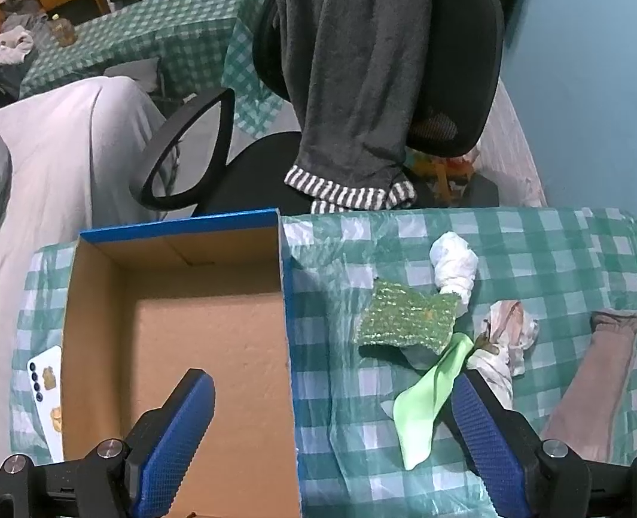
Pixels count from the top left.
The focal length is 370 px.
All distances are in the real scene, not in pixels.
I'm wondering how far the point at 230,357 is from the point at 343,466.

17.1 cm

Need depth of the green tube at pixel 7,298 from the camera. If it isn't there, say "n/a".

n/a

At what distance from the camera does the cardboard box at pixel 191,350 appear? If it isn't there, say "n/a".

39.5 cm

